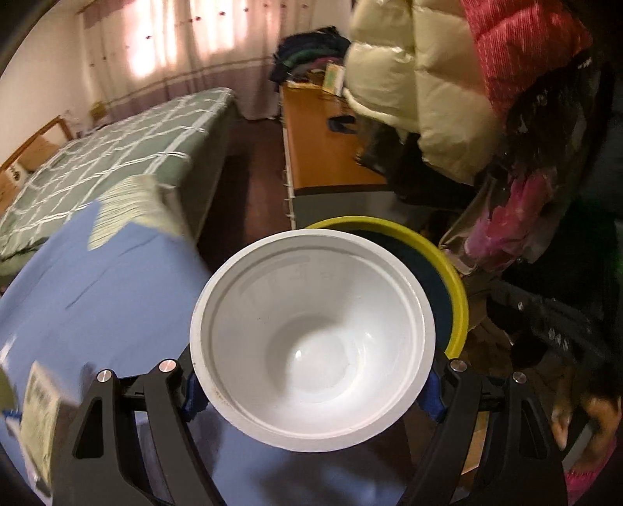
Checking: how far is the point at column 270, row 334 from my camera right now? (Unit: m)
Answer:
That's 0.107 m.
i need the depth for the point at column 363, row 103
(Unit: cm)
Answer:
Depth: 31.1 cm.
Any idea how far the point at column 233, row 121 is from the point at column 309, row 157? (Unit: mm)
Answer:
Straight line: 1398 mm.
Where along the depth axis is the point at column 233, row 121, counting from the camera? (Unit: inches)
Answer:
Around 64.9 in.
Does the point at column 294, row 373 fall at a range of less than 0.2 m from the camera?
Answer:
Yes
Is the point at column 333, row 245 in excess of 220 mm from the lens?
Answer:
No
